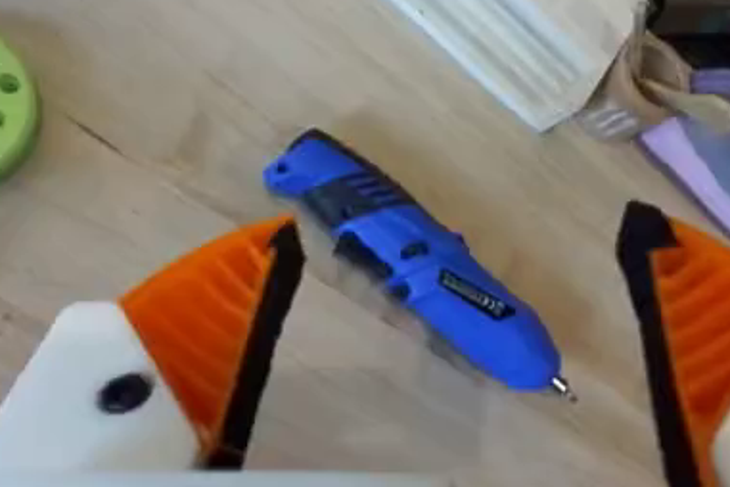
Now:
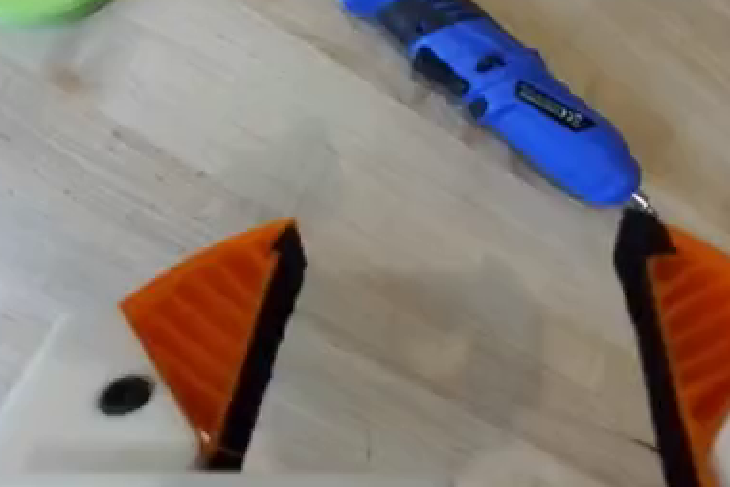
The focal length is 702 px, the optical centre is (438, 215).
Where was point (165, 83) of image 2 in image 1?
[69, 261]
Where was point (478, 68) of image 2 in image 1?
[401, 254]
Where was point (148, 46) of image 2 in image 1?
[54, 222]
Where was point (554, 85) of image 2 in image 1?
[476, 271]
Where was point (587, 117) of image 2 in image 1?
[508, 305]
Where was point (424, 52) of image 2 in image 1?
[348, 236]
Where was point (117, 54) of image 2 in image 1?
[18, 230]
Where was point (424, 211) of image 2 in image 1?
[340, 398]
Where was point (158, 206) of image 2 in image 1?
hidden
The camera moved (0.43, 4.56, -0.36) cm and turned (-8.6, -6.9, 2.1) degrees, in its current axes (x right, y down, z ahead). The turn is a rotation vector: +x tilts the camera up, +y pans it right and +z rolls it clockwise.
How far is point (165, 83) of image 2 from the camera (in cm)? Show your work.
Same point in image 1: (69, 261)
Lens distortion: small
With the camera's turn undone = (69, 261) rotated by (8.6, 6.9, -2.1) degrees = (171, 167)
Shift in y = 167 - 83 = 84 px
Pixels from centre = 167 - 215 = -48 px
Depth = (focal length * move down - pixels from centre * move ahead) / shift = (702 * 4.56 - (-48) * (-0.36)) / 84 = (3201.12 - 17.28) / 84 = 3183.84 / 84 = 37.9 cm
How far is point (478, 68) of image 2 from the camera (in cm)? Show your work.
Same point in image 1: (401, 254)
Lens distortion: small
With the camera's turn undone = (401, 254) rotated by (8.6, 6.9, -2.1) degrees = (485, 148)
Shift in y = 148 - 68 = 80 px
Pixels from centre = 148 - 215 = -67 px
Depth = (focal length * move down - pixels from centre * move ahead) / shift = (702 * 4.56 - (-67) * (-0.36)) / 80 = (3201.12 - 24.12) / 80 = 3177 / 80 = 39.7 cm
